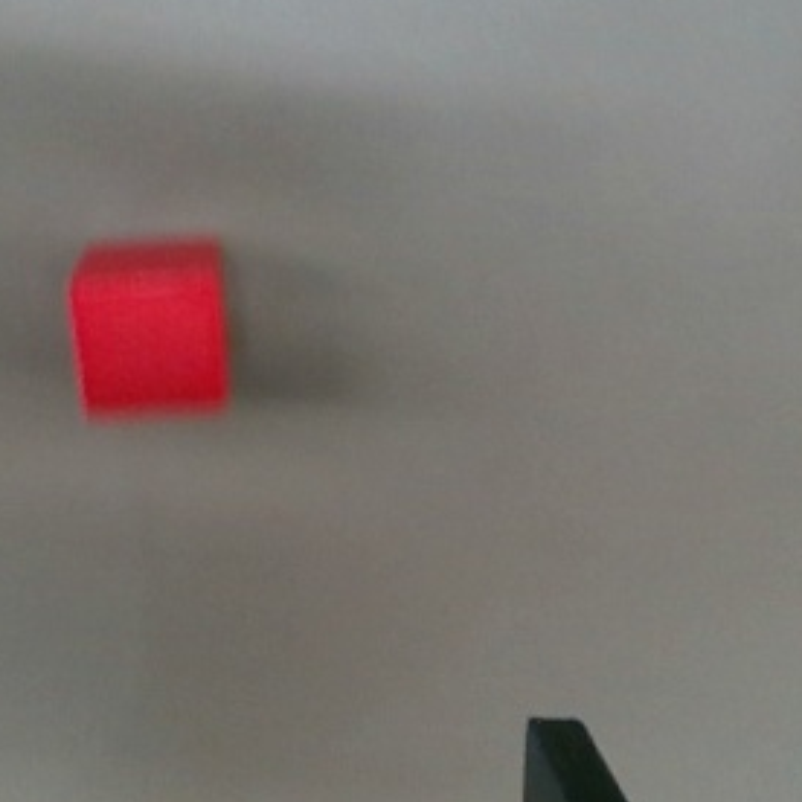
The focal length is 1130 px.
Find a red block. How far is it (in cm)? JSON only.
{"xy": [146, 297], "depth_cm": 37.5}
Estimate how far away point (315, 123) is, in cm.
39.5
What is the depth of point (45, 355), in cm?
42.4
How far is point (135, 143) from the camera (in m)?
0.396
